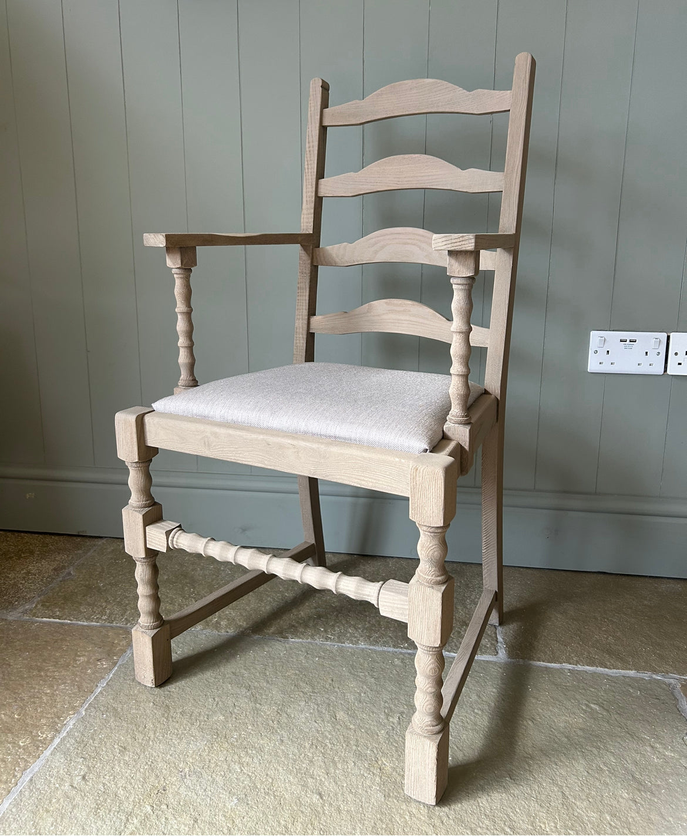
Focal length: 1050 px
How long is the chair foot located at (426,764) please? No need to be exact. Spell it out.
Nine centimetres.
Distance, the chair front leg located at (428,668) to the chair foot located at (426,764)? No need to be exact. Spell it out.
Thirteen centimetres.
The length of the upholstered seat cushion located at (329,403) is what? No need to be exact. Spell it out.
Forty-two centimetres.
